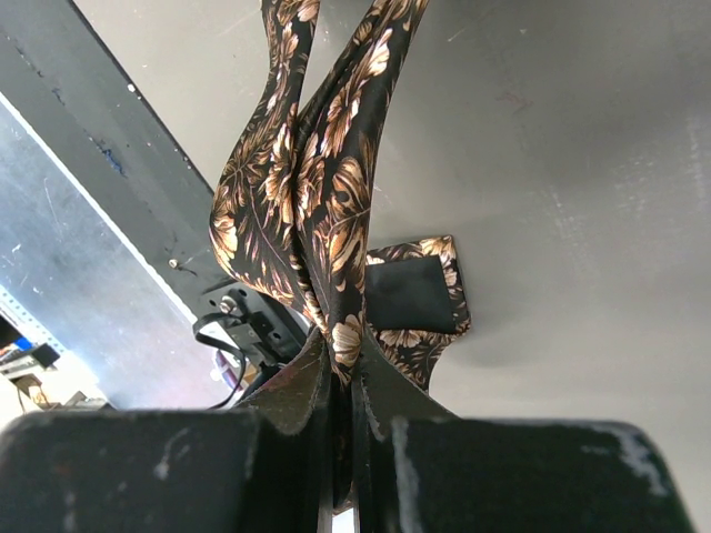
Q1. What's the depth to the point at (x=628, y=349), in meters?
A1. 0.200

Q2. How far is the point at (x=250, y=198) from where the picture was taken, in meters?
A2. 0.121

Q3. Not the pixel distance, the real one: how far is the point at (x=417, y=51) from the point at (x=72, y=380), in meters?
A3. 0.699

Q4. Which one is farther, camera-wise: the point at (x=493, y=340) or the point at (x=162, y=342)?
A4. point at (x=162, y=342)

